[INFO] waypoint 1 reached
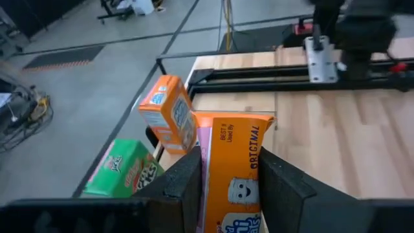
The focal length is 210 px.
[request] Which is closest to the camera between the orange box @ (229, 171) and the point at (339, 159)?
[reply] orange box @ (229, 171)
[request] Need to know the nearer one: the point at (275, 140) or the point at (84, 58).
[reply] point at (275, 140)
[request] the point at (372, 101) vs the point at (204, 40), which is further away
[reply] point at (204, 40)
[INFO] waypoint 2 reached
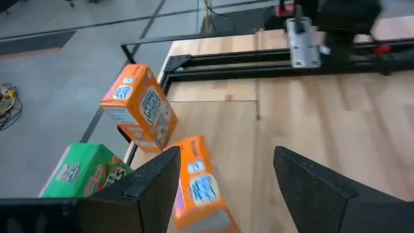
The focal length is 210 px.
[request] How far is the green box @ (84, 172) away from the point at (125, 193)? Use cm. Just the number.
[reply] 17.7
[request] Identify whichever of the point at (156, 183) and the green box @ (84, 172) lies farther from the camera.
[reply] green box @ (84, 172)
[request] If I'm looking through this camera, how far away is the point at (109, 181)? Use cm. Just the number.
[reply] 23.4
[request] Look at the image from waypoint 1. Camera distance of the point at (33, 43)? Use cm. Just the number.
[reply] 411.6
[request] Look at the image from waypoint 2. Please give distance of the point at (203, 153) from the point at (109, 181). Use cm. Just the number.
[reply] 12.3
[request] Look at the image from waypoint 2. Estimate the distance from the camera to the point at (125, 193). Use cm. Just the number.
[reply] 6.0
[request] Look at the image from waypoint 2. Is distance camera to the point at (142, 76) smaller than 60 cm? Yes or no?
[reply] yes
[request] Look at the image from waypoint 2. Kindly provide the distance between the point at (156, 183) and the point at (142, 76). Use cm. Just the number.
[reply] 23.2
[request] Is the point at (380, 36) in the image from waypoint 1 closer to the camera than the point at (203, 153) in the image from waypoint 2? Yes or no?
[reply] no
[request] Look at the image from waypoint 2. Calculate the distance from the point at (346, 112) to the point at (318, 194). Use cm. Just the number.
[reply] 35.9
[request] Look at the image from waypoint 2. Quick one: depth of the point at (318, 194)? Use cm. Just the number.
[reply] 7.0
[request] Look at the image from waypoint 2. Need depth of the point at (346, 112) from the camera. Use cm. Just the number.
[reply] 36.3
